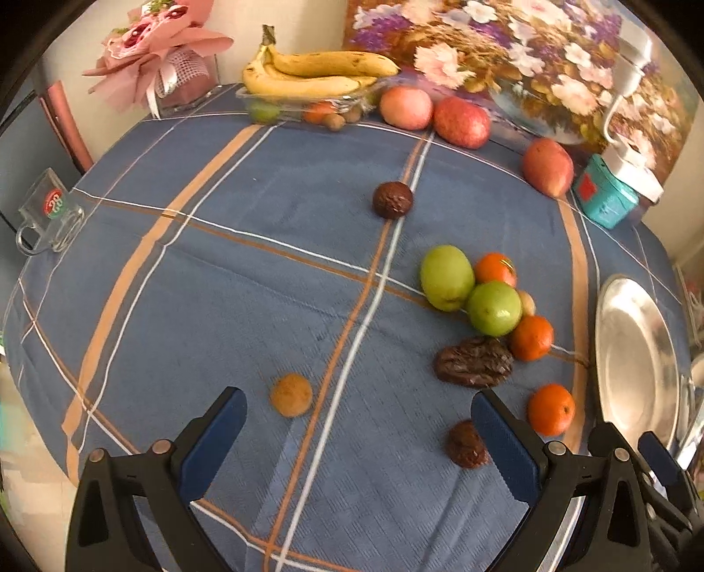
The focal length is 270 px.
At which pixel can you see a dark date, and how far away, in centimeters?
[467, 445], 13.3 centimeters

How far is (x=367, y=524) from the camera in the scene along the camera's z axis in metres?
0.130

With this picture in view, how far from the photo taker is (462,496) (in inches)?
5.43

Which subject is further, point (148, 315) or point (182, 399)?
point (148, 315)

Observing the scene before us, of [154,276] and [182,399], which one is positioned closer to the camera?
[182,399]

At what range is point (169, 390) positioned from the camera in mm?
155

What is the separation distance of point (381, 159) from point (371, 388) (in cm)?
22.9

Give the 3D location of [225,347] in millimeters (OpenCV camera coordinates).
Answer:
(-91, 27, 172)

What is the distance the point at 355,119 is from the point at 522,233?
24.6 cm

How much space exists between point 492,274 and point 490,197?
0.390 ft

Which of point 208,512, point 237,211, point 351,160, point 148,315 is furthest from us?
point 351,160

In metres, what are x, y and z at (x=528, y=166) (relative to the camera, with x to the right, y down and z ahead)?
(0.214, -0.177, 0.251)

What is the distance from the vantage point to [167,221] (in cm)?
21.5

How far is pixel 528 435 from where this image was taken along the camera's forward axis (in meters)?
0.067

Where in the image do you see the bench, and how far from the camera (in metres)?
(220,264), 0.197 metres

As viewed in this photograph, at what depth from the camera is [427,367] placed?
17.4cm

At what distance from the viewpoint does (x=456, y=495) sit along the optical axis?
138 mm

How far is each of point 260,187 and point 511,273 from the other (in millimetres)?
236

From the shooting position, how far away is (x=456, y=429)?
0.145 metres
